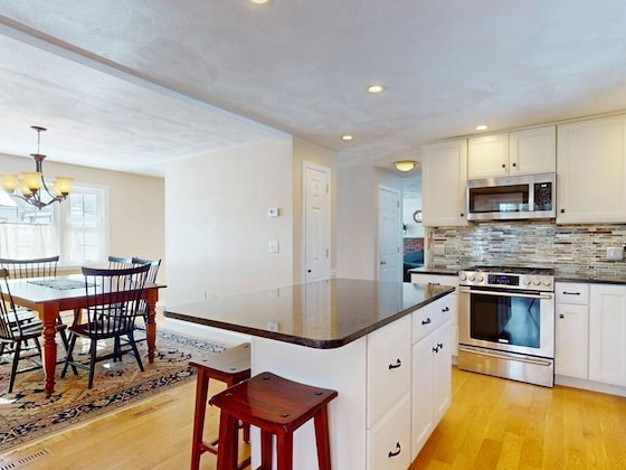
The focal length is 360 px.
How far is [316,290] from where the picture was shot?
7.76 ft

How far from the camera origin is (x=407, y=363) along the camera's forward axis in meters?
1.79

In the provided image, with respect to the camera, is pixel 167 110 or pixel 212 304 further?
pixel 167 110

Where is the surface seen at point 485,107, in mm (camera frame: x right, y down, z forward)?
(1443, -1056, 2957)

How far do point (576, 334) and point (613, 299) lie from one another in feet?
1.31

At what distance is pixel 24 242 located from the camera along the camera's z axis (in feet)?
16.9

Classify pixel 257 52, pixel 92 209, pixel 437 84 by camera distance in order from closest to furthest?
pixel 257 52
pixel 437 84
pixel 92 209

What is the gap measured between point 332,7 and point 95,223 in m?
5.57

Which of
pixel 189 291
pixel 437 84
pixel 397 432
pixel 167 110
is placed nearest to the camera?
pixel 397 432

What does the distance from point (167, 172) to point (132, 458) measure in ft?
12.9

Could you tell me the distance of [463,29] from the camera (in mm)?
1867

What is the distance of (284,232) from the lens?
13.0 feet

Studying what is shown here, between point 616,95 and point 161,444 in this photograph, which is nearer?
point 161,444

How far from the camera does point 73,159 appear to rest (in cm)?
519

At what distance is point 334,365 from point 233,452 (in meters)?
0.62

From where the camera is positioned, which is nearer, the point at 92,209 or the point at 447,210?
the point at 447,210

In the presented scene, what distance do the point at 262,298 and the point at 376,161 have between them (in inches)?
142

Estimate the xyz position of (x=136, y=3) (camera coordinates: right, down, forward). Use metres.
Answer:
(-0.81, -1.06, 1.72)

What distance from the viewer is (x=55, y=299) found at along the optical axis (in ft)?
9.82

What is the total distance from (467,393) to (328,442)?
6.23 ft

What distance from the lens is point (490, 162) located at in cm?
361

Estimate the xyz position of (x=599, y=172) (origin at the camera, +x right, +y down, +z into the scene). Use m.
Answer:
(2.53, -0.55, 3.06)

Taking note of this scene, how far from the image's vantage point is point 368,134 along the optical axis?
3.79 meters
